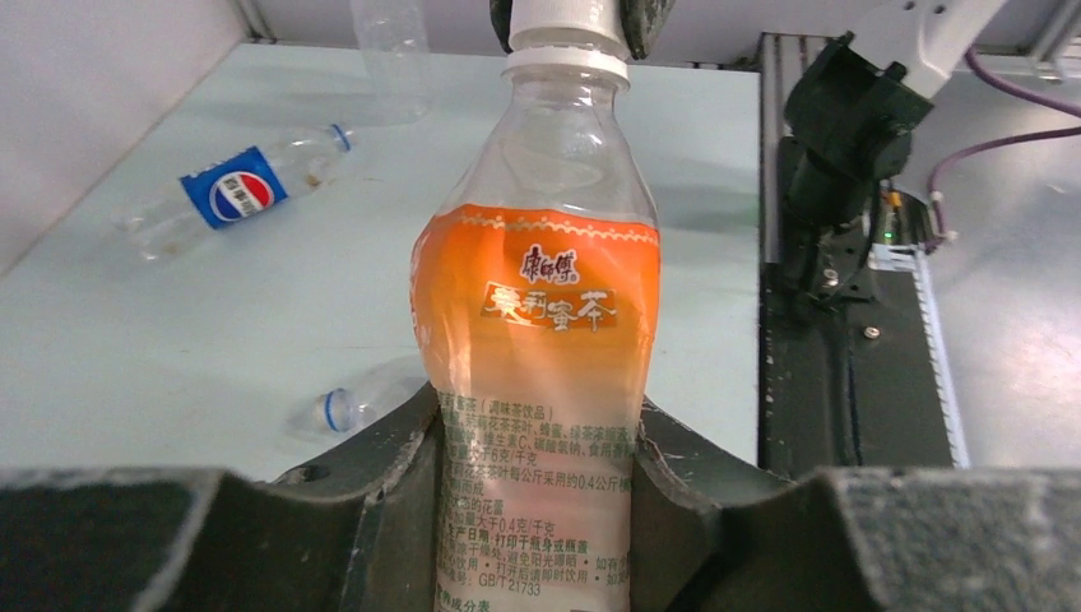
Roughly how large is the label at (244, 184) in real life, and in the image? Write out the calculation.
Actual span ≈ 7.4 cm
Edge pixels: (195, 206), (272, 172)
Span in the image = √((272 − 195)² + (206 − 172)²) = 84 px
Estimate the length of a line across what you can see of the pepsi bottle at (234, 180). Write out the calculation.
Actual span ≈ 5.3 cm
Edge pixels: (225, 161), (251, 215)
Span in the image = √((251 − 225)² + (215 − 161)²) = 60 px
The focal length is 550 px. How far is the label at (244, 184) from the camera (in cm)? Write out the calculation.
Distance from the camera = focal length × actual span / span in the image = 550 × 7.4 / 84 = 48.5 cm
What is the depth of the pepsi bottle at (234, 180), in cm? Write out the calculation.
Distance from the camera = focal length × actual span / span in the image = 550 × 5.3 / 60 = 48.6 cm
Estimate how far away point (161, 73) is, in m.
0.689
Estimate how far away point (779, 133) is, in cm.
57.3
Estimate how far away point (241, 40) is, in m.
0.809
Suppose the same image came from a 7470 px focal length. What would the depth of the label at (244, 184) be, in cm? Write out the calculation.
Distance from the camera = focal length × actual span / span in the image = 7470 × 7.4 / 84 = 658.1 cm
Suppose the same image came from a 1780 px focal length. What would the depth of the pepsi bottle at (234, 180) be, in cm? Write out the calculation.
Distance from the camera = focal length × actual span / span in the image = 1780 × 5.3 / 60 = 157.2 cm
